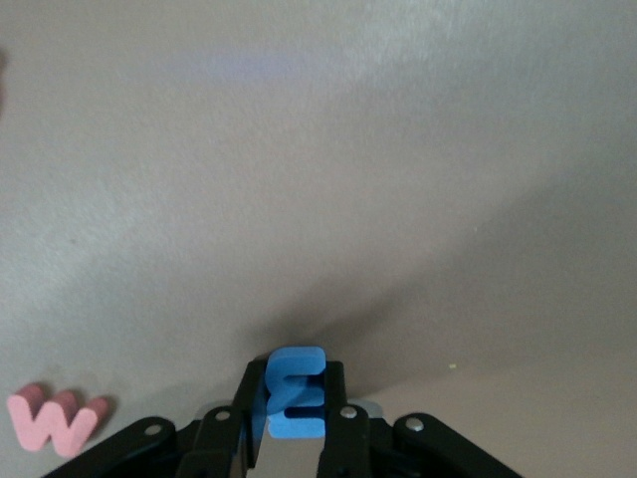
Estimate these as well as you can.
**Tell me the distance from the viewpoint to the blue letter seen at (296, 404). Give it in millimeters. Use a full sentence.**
Seen from the camera, the blue letter seen at (296, 404) lies at a depth of 147 millimeters.

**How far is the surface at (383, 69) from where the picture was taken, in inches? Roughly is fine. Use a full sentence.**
Seen from the camera, the surface at (383, 69) lies at a depth of 5 inches.

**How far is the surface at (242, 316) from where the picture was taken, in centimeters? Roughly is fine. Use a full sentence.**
In this image, the depth of the surface at (242, 316) is roughly 15 centimeters.

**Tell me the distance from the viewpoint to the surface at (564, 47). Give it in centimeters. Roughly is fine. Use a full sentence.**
The camera is separated from the surface at (564, 47) by 14 centimeters.

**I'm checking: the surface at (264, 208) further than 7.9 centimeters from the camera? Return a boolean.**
true

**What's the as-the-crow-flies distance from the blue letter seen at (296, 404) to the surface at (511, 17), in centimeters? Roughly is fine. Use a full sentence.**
The Euclidean distance from the blue letter seen at (296, 404) to the surface at (511, 17) measures 16 centimeters.

